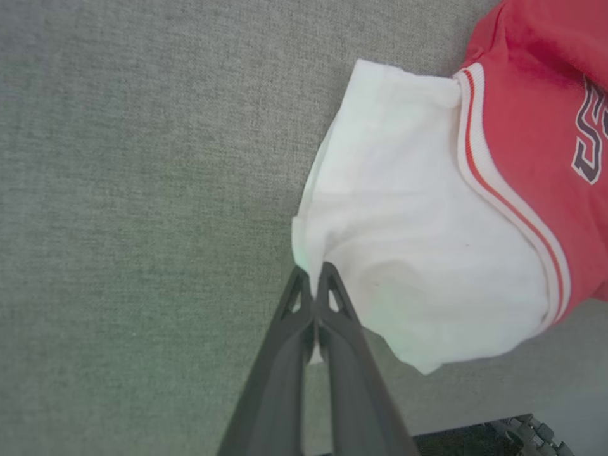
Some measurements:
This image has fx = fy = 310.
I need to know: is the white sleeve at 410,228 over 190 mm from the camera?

No

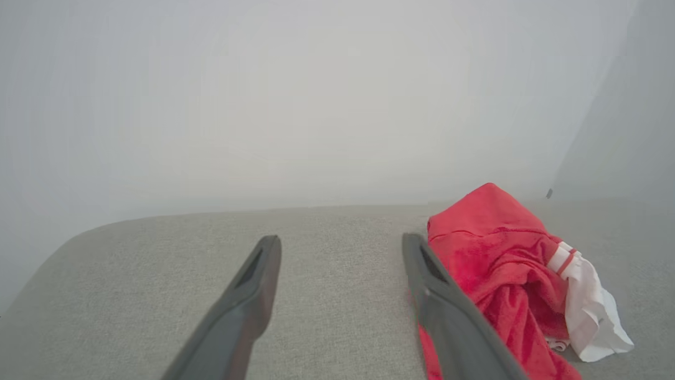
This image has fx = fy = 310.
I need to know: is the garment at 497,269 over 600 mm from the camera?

No

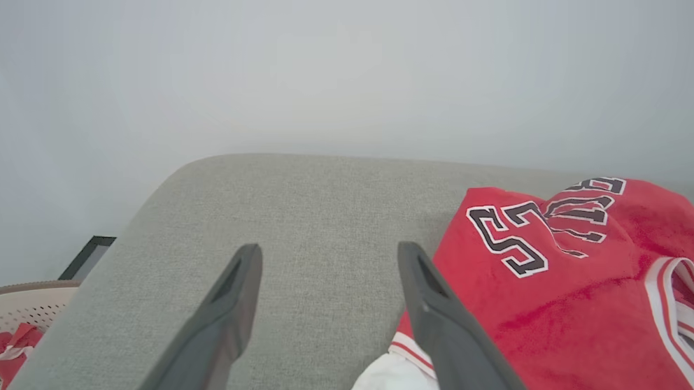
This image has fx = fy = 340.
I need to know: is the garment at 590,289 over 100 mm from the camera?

Yes

